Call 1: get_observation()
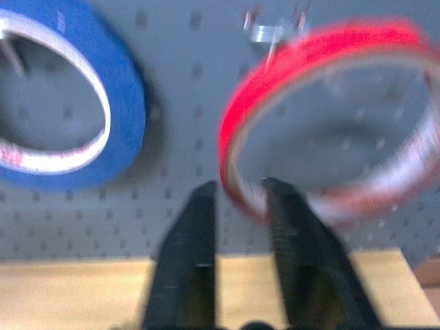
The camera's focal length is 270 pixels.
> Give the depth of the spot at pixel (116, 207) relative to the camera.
about 213 mm
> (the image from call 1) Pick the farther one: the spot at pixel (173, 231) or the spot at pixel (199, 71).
the spot at pixel (199, 71)
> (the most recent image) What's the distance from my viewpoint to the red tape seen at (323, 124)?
about 165 mm
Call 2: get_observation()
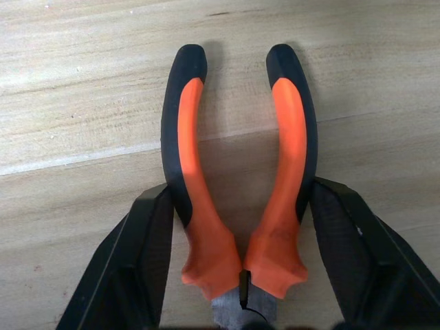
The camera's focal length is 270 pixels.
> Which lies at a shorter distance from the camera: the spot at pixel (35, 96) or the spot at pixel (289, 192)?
the spot at pixel (289, 192)
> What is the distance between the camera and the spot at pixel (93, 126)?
about 111 mm
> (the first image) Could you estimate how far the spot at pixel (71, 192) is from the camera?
about 193 mm
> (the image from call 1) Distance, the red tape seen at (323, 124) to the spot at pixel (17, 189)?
about 210 mm
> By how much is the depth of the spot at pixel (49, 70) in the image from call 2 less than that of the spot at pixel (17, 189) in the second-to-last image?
71 mm
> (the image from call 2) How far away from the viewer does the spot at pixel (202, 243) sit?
about 89 mm
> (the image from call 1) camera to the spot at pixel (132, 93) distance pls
about 138 mm
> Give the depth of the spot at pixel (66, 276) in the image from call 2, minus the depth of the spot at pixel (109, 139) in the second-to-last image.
-49 mm
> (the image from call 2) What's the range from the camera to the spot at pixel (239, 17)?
about 120 mm
